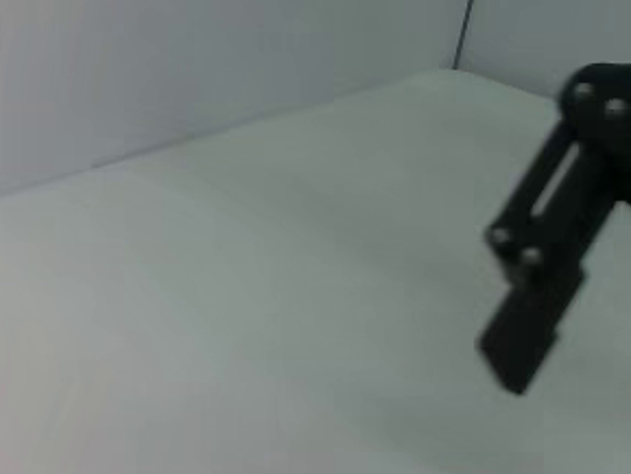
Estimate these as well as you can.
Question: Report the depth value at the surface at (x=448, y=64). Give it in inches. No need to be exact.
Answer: 36 inches.

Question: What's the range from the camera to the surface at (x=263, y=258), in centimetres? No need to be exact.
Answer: 59 centimetres.

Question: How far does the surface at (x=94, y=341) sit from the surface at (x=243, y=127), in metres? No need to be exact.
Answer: 0.26 metres.

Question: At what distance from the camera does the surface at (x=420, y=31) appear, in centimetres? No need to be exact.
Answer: 86 centimetres.

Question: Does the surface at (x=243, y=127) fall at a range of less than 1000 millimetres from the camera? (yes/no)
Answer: Yes.

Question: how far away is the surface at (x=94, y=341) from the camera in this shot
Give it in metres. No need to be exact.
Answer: 0.50 metres.

